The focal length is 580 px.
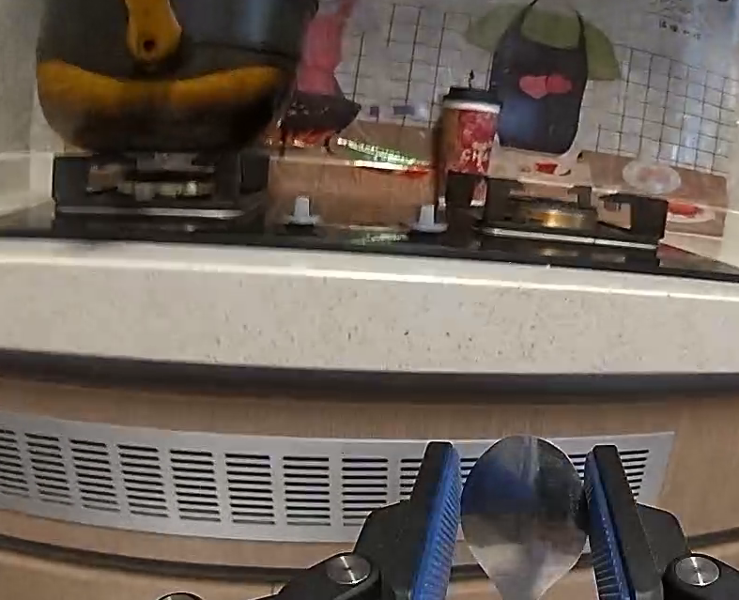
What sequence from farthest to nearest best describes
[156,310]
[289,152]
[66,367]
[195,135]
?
1. [289,152]
2. [195,135]
3. [66,367]
4. [156,310]

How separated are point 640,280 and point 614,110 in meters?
0.620

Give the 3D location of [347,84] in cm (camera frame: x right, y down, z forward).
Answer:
(-4.4, -32.1, 82.9)

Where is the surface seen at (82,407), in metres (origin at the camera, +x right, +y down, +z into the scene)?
(-0.189, 0.066, 0.335)

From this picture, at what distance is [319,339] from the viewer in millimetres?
307

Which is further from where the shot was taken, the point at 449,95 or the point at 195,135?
the point at 449,95

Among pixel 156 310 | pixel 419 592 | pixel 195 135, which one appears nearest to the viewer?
pixel 419 592

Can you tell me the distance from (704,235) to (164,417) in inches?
36.47

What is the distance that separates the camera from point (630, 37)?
81.7cm

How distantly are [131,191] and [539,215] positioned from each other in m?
0.418

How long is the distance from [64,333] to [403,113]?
66.0cm

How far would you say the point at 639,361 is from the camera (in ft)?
1.051

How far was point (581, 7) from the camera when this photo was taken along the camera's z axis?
2.639 ft

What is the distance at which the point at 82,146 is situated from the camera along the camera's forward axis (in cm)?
50.3

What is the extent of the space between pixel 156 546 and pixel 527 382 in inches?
11.00

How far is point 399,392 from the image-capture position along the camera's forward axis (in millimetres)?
343

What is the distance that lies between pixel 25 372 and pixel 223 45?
0.986ft

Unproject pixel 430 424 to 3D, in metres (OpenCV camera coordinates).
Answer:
(0.036, 0.077, 0.349)

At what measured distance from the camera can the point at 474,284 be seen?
0.998 ft

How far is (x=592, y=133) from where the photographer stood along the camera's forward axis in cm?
85.8

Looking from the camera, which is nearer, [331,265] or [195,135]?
[331,265]

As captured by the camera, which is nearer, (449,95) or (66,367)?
(66,367)

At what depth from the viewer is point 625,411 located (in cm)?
35.6
